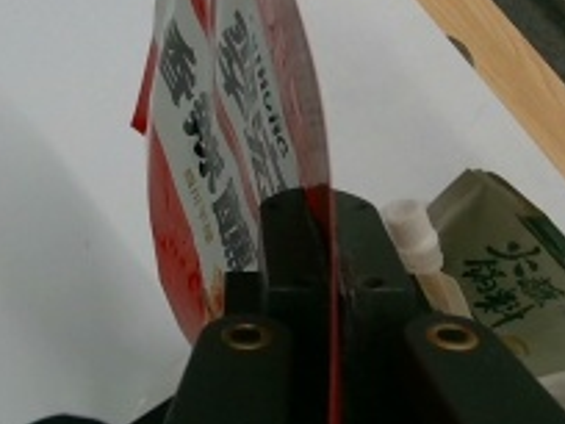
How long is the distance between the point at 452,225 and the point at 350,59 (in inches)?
7.42

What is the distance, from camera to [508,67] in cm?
52.7

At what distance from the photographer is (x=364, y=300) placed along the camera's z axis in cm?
8.0

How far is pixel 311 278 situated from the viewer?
8.4 centimetres

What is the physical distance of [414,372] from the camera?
0.229ft

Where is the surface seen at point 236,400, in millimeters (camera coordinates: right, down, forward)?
(-5, 19, 62)

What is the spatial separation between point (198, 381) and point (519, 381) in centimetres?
3.4

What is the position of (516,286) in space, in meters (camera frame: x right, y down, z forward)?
(0.125, 0.040, 0.327)

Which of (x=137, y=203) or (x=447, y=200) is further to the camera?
(x=137, y=203)

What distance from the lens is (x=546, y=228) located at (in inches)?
10.30

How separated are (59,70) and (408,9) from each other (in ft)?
0.917

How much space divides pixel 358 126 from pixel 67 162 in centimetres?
20.7

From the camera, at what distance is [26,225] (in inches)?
14.18

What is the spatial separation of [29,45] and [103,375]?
0.224 meters

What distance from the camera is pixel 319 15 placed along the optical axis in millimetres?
468

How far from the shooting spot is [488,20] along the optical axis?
1.767 feet

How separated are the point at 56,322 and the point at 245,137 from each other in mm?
254

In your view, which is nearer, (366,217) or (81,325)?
(366,217)

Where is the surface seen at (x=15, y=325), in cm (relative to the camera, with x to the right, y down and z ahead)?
(-15.4, 6.5, 34.1)

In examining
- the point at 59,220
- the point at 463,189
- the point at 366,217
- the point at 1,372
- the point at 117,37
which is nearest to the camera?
the point at 366,217

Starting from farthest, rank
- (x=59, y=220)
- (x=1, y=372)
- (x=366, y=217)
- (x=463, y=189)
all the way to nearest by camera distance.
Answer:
(x=59, y=220), (x=1, y=372), (x=463, y=189), (x=366, y=217)

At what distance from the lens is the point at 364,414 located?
78mm

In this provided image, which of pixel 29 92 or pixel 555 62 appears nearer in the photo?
pixel 29 92
